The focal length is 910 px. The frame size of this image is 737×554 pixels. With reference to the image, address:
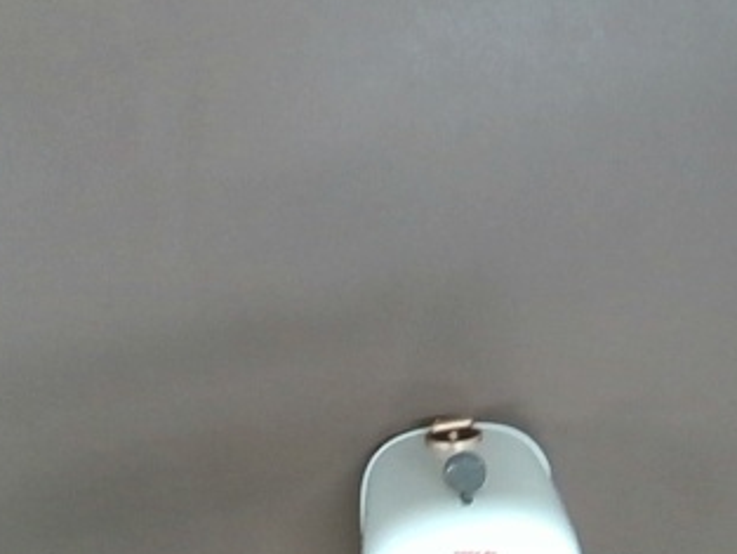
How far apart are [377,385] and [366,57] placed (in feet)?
0.765

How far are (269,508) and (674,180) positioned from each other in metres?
0.377

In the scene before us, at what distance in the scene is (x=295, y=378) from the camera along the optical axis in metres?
0.666

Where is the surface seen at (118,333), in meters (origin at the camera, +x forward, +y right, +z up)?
(0.666, -0.181, -0.041)

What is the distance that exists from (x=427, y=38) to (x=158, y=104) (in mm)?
193

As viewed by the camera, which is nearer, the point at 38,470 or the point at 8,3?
the point at 8,3

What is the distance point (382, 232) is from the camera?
2.122 ft

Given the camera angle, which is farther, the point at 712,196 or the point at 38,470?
the point at 38,470

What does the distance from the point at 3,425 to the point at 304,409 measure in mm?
224

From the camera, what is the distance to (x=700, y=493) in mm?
667

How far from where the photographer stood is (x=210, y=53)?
632mm

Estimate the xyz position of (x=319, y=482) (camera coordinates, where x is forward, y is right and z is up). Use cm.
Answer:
(67.8, -3.6, -15.1)

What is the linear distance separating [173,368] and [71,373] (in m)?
0.075

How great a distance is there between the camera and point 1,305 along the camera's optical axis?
2.185ft

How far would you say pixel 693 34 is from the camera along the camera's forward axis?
0.616m

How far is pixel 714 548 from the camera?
67.3cm

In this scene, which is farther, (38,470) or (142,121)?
(38,470)

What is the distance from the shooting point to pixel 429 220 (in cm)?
64.4

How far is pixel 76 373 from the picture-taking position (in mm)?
672

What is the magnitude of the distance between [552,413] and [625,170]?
18.2 cm

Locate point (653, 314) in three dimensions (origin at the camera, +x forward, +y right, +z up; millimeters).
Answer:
(648, 204, -27)
